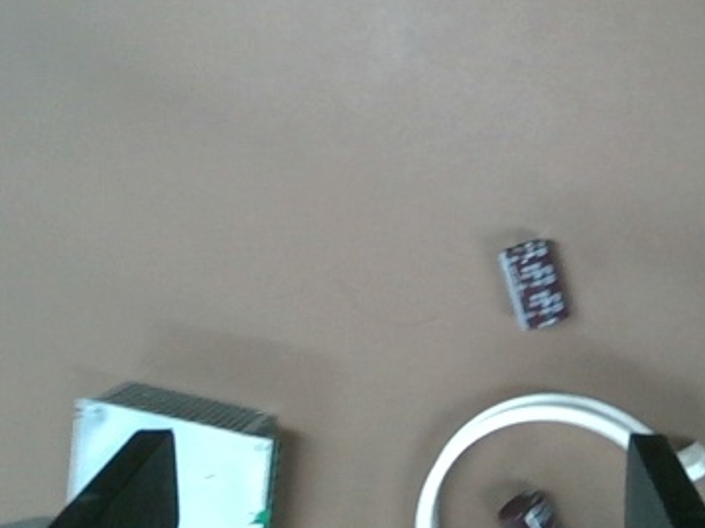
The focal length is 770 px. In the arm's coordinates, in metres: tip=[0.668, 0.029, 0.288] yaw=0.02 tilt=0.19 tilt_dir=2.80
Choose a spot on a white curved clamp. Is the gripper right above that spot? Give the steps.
White curved clamp: pixel (603, 418)
Spot straight below the gripper: (516, 284)
Error right in the image ≈ 0.047 m
Error up in the image ≈ -0.078 m
Image right, in the arm's axes = (cos(yaw), sin(yaw)) = (cos(0.02), sin(0.02)) = (1.000, 0.020)
Image up, in the arm's axes = (-sin(yaw), cos(yaw)) = (-0.020, 1.000)
Move = error right × image right + error up × image up = 0.047 × (1.000, 0.020) + (-0.078) × (-0.020, 1.000) = (0.049, -0.077) m
Target = tip + move = (0.668, 0.029) + (0.049, -0.077) = (0.717, -0.048) m
Distance to move = √(0.049² + (-0.077)²) = 0.091 m
Lined up (within 0.02 m)? 0.091 ≥ 0.02, so no
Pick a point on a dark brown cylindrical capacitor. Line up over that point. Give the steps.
Dark brown cylindrical capacitor: pixel (528, 517)
Spot straight below the gripper: (516, 284)
Error right in the image ≈ 0.004 m
Error up in the image ≈ -0.136 m
Image right, in the arm's axes = (cos(yaw), sin(yaw)) = (cos(0.02), sin(0.02)) = (1.000, 0.020)
Image up, in the arm's axes = (-sin(yaw), cos(yaw)) = (-0.020, 1.000)
Move = error right × image right + error up × image up = 0.004 × (1.000, 0.020) + (-0.136) × (-0.020, 1.000) = (0.007, -0.136) m
Target = tip + move = (0.668, 0.029) + (0.007, -0.136) = (0.675, -0.107) m
Distance to move = √(0.007² + (-0.136)²) = 0.136 m
Lined up before moving (within 0.02 m)? 0.136 ≥ 0.02, so no
